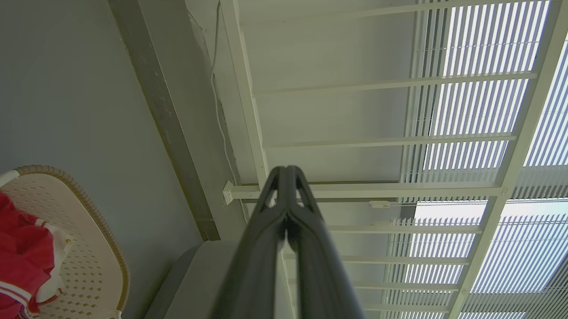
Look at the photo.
Ranking the basket near (x=91, y=274) and the spot at pixel (x=237, y=205) by depth, the farther comes out as the spot at pixel (x=237, y=205).
Ranking the spot at pixel (x=425, y=74) and the spot at pixel (x=217, y=97) by depth, the farther comes out as the spot at pixel (x=217, y=97).
Ranking the spot at pixel (x=326, y=59) and the spot at pixel (x=43, y=67) by depth, the farther comes out as the spot at pixel (x=326, y=59).
Ranking the spot at pixel (x=241, y=123) and the spot at pixel (x=162, y=142) by depth, the farther comes out as the spot at pixel (x=241, y=123).
